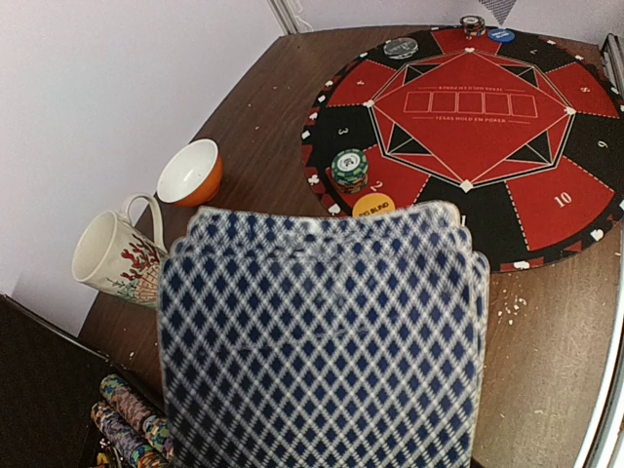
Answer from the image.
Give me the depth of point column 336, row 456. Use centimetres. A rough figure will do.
5 centimeters or so.
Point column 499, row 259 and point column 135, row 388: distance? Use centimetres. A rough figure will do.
Looks like 44 centimeters.
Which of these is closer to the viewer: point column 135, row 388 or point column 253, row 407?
Looks like point column 253, row 407.
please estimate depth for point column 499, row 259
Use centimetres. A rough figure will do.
Point column 499, row 259 sits about 29 centimeters away.
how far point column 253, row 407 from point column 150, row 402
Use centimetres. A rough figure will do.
Around 37 centimeters, point to point.
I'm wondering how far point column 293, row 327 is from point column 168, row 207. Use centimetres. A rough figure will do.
Around 54 centimeters, point to point.
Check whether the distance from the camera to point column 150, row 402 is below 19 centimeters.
no
